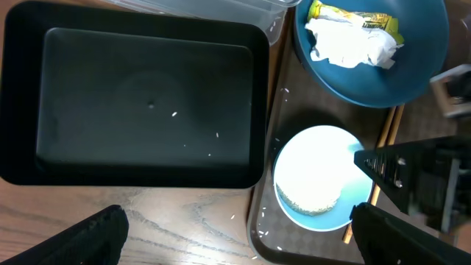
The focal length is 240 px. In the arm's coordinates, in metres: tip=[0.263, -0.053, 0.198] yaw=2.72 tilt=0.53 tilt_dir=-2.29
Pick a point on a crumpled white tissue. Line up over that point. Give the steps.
Crumpled white tissue: at (346, 40)
Spot straight below the gripper: (208, 167)
Offset right in the image ≈ 0.164 m
Offset up in the image ≈ 0.157 m
Image right, in the arm's axes = (cos(yaw), sin(yaw)) = (cos(2.72), sin(2.72)) = (-0.912, 0.409)
Image up, in the arm's axes = (-sin(yaw), cos(yaw)) = (-0.409, -0.912)
Move = offset right · image right + offset up · image up = 0.164 · (-0.912, 0.409) + 0.157 · (-0.409, -0.912) = (-0.214, -0.076) m
Goal = tip + move = (0.263, -0.053) + (-0.214, -0.076) = (0.049, -0.129) m
Length of the move = √((-0.214)² + (-0.076)²) = 0.227 m
Lined up to begin with (within 0.02 m)? 0.227 ≥ 0.02, so no
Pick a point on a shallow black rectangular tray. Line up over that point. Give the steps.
Shallow black rectangular tray: at (148, 96)
Spot straight below the gripper: (208, 167)
Offset right in the image ≈ -0.076 m
Offset up in the image ≈ 0.088 m
Image right, in the arm's axes = (cos(yaw), sin(yaw)) = (cos(2.72), sin(2.72)) = (-0.912, 0.409)
Image up, in the arm's axes = (-sin(yaw), cos(yaw)) = (-0.409, -0.912)
Move = offset right · image right + offset up · image up = -0.076 · (-0.912, 0.409) + 0.088 · (-0.409, -0.912) = (0.033, -0.111) m
Goal = tip + move = (0.263, -0.053) + (0.033, -0.111) = (0.296, -0.164) m
Length of the move = √(0.033² + (-0.111)²) = 0.116 m
Lined up to begin with (within 0.02 m)? 0.116 ≥ 0.02, so no
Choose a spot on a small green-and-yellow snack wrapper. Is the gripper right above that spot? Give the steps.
Small green-and-yellow snack wrapper: at (353, 15)
Spot straight below the gripper: (208, 167)
Offset right in the image ≈ 0.183 m
Offset up in the image ≈ 0.198 m
Image right, in the arm's axes = (cos(yaw), sin(yaw)) = (cos(2.72), sin(2.72)) = (-0.912, 0.409)
Image up, in the arm's axes = (-sin(yaw), cos(yaw)) = (-0.409, -0.912)
Move = offset right · image right + offset up · image up = 0.183 · (-0.912, 0.409) + 0.198 · (-0.409, -0.912) = (-0.248, -0.106) m
Goal = tip + move = (0.263, -0.053) + (-0.248, -0.106) = (0.015, -0.159) m
Length of the move = √((-0.248)² + (-0.106)²) = 0.270 m
Lined up (within 0.02 m)? 0.270 ≥ 0.02, so no
